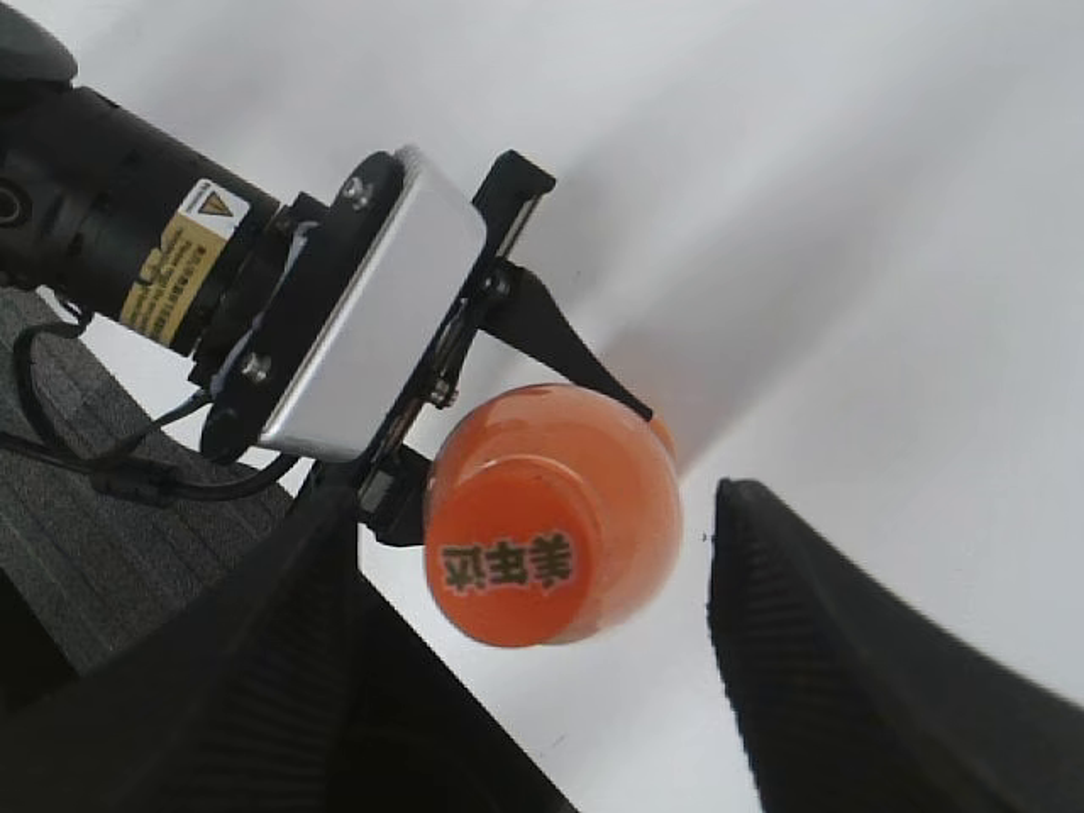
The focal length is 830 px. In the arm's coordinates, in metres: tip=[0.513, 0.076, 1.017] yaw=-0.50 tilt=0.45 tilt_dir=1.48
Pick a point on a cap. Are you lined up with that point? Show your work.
Cap: pixel (508, 568)
Where the gripper would land: (552, 530)
Gap right in the picture ≈ -0.007 m
Gap up in the picture ≈ -0.006 m
Picture right, in the arm's axes = (cos(yaw), sin(yaw)) = (cos(-0.50), sin(-0.50)) = (0.878, -0.479)
Picture up, in the arm's axes = (-sin(yaw), cos(yaw)) = (0.479, 0.878)
Move = gap right * picture right + gap up * picture up = -0.007 * (0.878, -0.479) + (-0.006) * (0.479, 0.878) = (-0.009, -0.002) m
Goal = tip + move = (0.513, 0.076) + (-0.009, -0.002) = (0.504, 0.074) m
Distance to move = sqrt((-0.009)^2 + (-0.002)^2) = 0.009 m
Lined up (within 0.02 m)? 0.009 < 0.02, so yes
